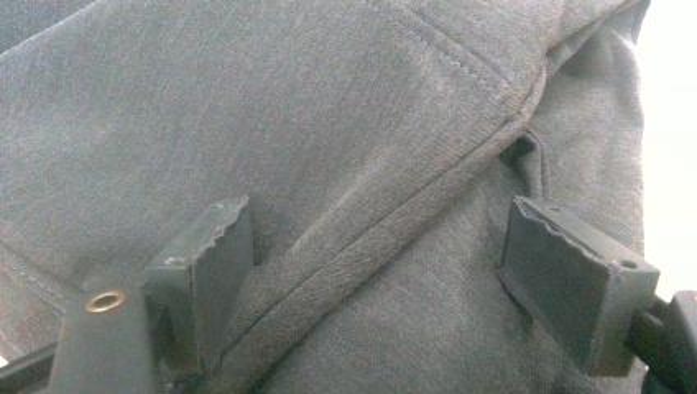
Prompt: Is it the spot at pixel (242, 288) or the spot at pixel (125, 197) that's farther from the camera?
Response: spot at pixel (125, 197)

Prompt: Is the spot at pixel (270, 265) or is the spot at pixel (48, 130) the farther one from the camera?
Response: spot at pixel (48, 130)

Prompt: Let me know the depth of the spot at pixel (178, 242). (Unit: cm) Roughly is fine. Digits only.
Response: 7

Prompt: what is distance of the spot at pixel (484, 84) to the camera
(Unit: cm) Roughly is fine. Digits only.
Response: 9

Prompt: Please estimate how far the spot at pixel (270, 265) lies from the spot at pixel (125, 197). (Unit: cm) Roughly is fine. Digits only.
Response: 5

